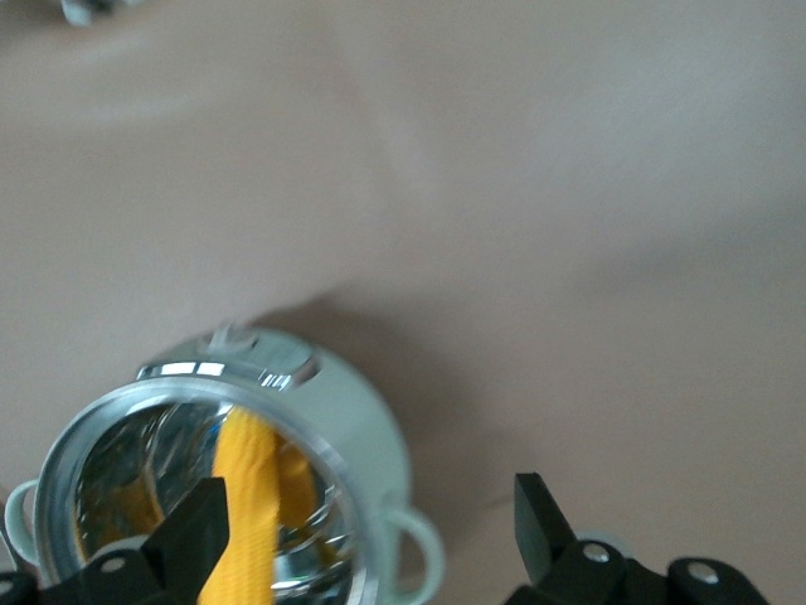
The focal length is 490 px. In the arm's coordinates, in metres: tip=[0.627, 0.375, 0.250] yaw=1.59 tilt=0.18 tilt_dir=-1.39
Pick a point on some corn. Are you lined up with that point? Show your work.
Corn: at (247, 517)
Spot straight below the gripper: (442, 334)
Offset right in the image ≈ -0.109 m
Offset up in the image ≈ -0.090 m
Image right, in the arm's axes = (cos(yaw), sin(yaw)) = (cos(1.59), sin(1.59)) = (-0.019, 1.000)
Image up, in the arm's axes = (-sin(yaw), cos(yaw)) = (-1.000, -0.019)
Move = offset right × image right + offset up × image up = -0.109 × (-0.019, 1.000) + (-0.090) × (-1.000, -0.019) = (0.092, -0.107) m
New position = tip + move = (0.627, 0.375) + (0.092, -0.107) = (0.719, 0.268) m
Length of the move = √(0.092² + (-0.107)²) = 0.141 m
Lined up (within 0.02 m)? 0.141 ≥ 0.02, so no
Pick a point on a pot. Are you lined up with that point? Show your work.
Pot: at (351, 417)
Spot straight below the gripper: (442, 334)
Offset right in the image ≈ -0.055 m
Offset up in the image ≈ -0.042 m
Image right, in the arm's axes = (cos(yaw), sin(yaw)) = (cos(1.59), sin(1.59)) = (-0.019, 1.000)
Image up, in the arm's axes = (-sin(yaw), cos(yaw)) = (-1.000, -0.019)
Move = offset right × image right + offset up × image up = -0.055 × (-0.019, 1.000) + (-0.042) × (-1.000, -0.019) = (0.043, -0.054) m
New position = tip + move = (0.627, 0.375) + (0.043, -0.054) = (0.670, 0.321) m
Length of the move = √(0.043² + (-0.054)²) = 0.069 m
Lined up (within 0.02 m)? 0.069 ≥ 0.02, so no
